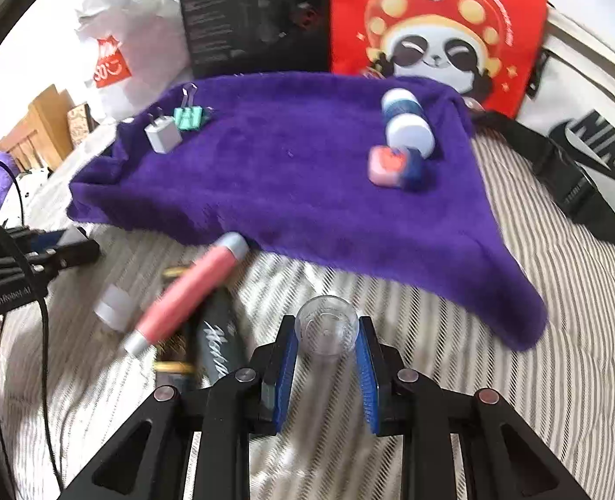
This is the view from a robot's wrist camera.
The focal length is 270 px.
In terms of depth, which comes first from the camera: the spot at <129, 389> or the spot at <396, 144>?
It looks like the spot at <129, 389> is nearer.
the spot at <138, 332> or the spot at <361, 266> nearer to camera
Closer: the spot at <138, 332>
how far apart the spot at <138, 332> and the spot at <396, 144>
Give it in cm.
Best guess: 20.5 cm.
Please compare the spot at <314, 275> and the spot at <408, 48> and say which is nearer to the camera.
That's the spot at <314, 275>.
